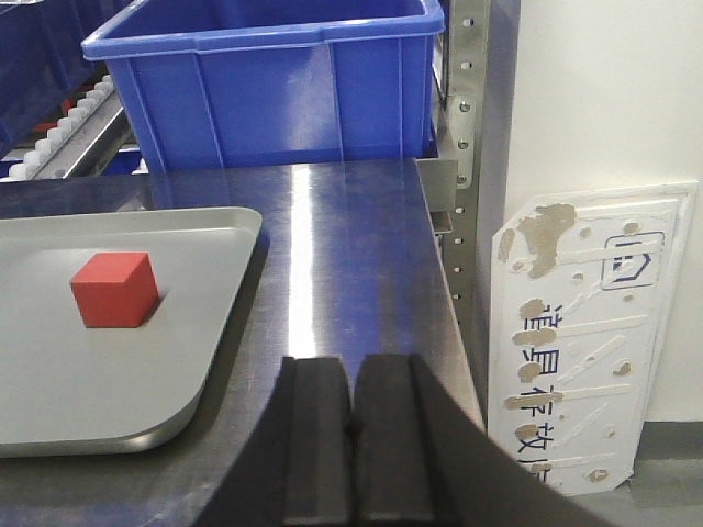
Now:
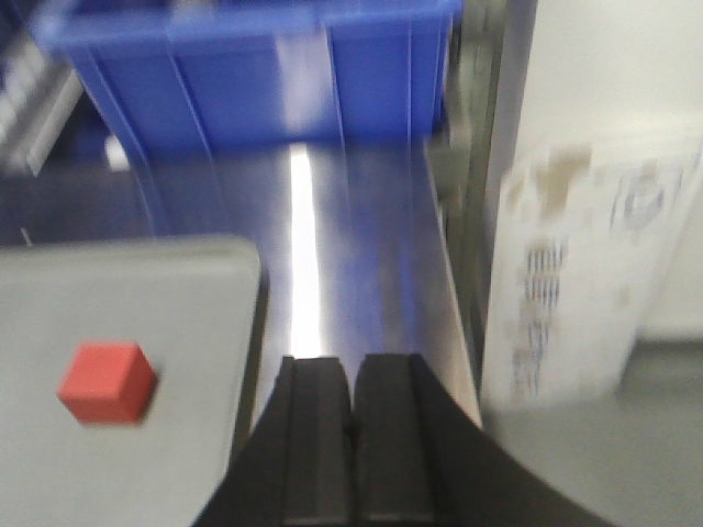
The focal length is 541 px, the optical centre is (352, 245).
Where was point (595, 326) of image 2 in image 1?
[599, 401]
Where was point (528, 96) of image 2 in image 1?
[513, 152]
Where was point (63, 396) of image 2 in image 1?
[75, 284]
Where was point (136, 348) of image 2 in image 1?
[146, 256]
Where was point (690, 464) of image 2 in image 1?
out of view
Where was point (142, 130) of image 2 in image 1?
[164, 140]
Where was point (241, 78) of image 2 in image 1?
[255, 90]
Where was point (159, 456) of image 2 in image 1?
[154, 350]
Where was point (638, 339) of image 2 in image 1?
[646, 424]
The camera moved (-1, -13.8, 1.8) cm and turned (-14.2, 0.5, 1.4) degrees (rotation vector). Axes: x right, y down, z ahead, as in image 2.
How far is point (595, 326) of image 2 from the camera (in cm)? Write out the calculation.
Match in image 1: (599, 401)
Lens distortion: small
Corrected for the turn = (599, 401) rotated by (14.2, -0.5, -1.4) degrees = (586, 257)
Disparity in y = 257 - 326 = -69 px
Pixels from centre = 257 - 245 = 12 px
Depth = (focal length · move down - pixels from centre · move ahead) / disparity = (541 · (-13.8) - 12 · 1.8) / (-69) = (-7465.8 - 21.6) / (-69) = -7487.4 / (-69) = 108.5 cm
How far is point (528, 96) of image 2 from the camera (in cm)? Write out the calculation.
Match in image 1: (513, 152)
Lens distortion: small
Corrected for the turn = (513, 152) rotated by (14.2, -0.5, -1.4) degrees = (516, 1)
Disparity in y = 1 - 96 = -95 px
Pixels from centre = 1 - 245 = -244 px
Depth = (focal length · move down - pixels from centre · move ahead) / disparity = (541 · (-13.8) - (-244) · 1.8) / (-95) = (-7465.8 - (-439.2)) / (-95) = -7026.6 / (-95) = 74.0 cm
